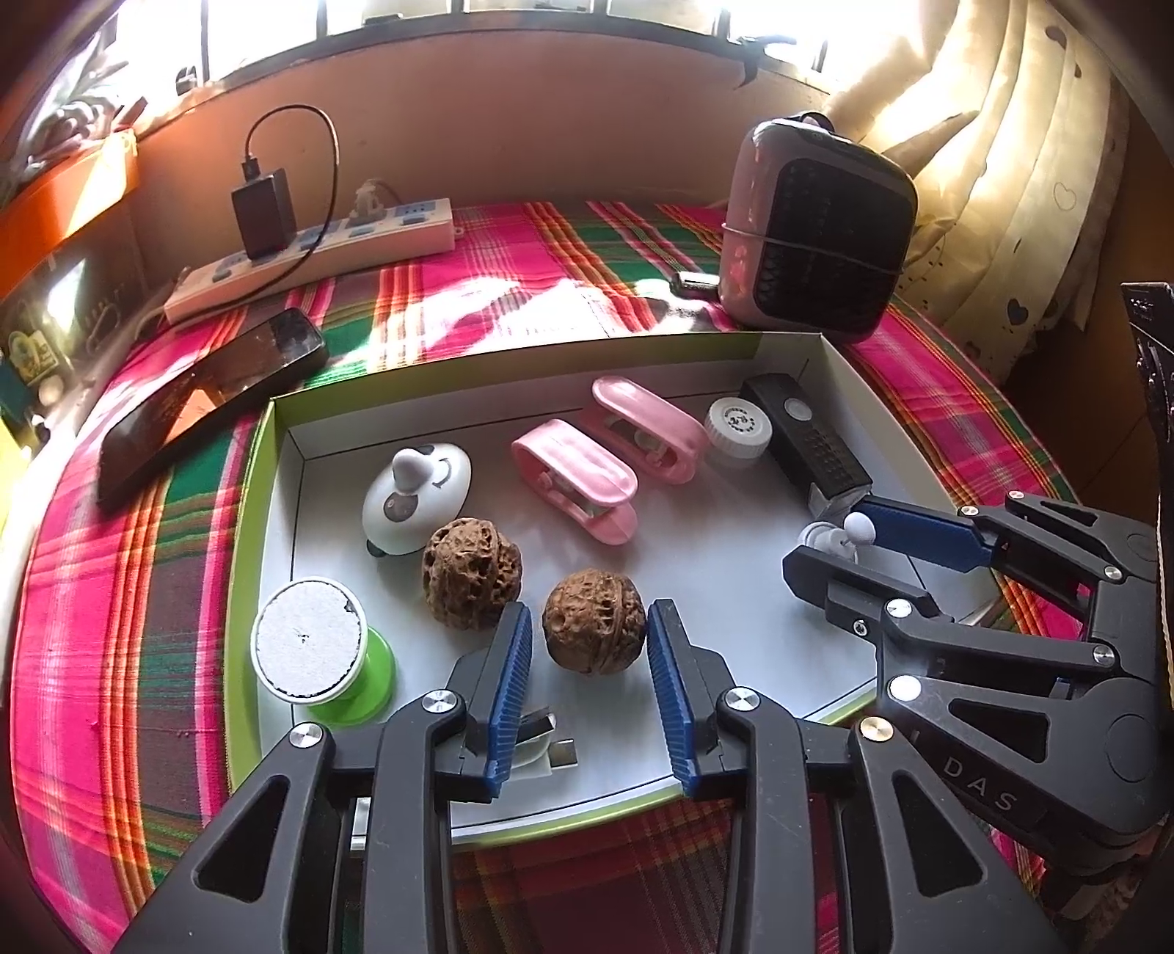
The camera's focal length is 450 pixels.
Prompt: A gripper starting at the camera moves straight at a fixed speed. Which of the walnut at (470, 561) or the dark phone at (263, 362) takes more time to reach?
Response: the dark phone

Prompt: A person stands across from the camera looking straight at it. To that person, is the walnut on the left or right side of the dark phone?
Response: left

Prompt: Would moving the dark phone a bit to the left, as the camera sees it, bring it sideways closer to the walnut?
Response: no

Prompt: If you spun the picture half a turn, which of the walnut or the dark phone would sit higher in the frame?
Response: the walnut

